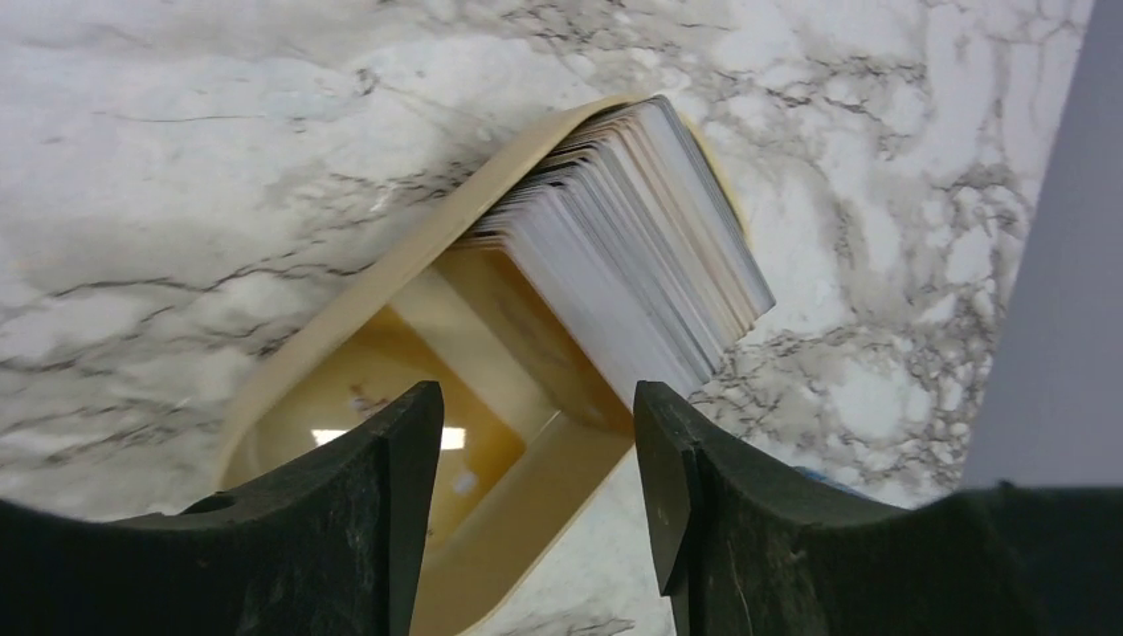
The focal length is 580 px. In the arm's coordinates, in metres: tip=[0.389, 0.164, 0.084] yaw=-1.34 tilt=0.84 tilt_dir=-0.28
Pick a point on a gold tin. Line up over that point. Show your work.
Gold tin: at (346, 313)
Spot straight below the gripper: (457, 347)
Gap right in the picture ≈ -0.042 m
Gap up in the picture ≈ 0.020 m
Picture right, in the arm's axes = (cos(yaw), sin(yaw)) = (cos(-1.34), sin(-1.34)) = (0.229, -0.973)
Picture up, in the arm's axes = (-sin(yaw), cos(yaw)) = (0.973, 0.229)
Move = gap right × picture right + gap up × picture up = -0.042 × (0.229, -0.973) + 0.020 × (0.973, 0.229) = (0.010, 0.045) m
Goal = tip + move = (0.389, 0.164) + (0.010, 0.045) = (0.399, 0.209) m
Length of the move = √(0.010² + 0.045²) = 0.046 m
Lined up already (within 0.02 m)? 0.046 ≥ 0.02, so no
